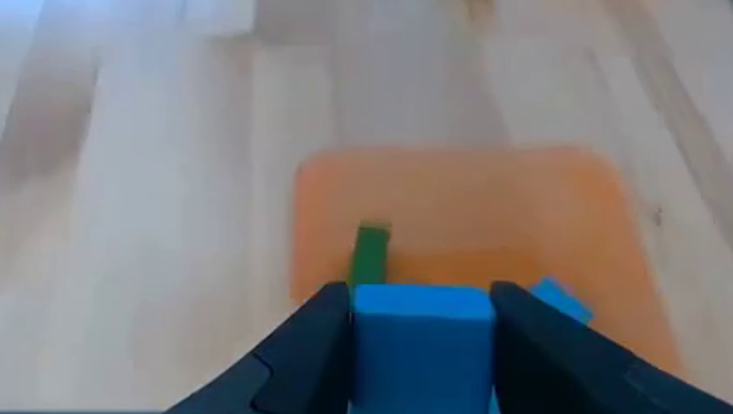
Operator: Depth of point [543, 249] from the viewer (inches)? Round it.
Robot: Its depth is about 11in.
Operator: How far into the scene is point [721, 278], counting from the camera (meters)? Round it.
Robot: Looks like 0.28m.
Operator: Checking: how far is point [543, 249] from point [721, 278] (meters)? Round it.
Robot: Roughly 0.09m in a straight line.
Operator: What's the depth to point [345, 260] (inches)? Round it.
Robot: It's about 11in away.
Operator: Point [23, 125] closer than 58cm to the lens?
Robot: Yep
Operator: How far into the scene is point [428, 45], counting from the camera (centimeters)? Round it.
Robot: Approximately 36cm.
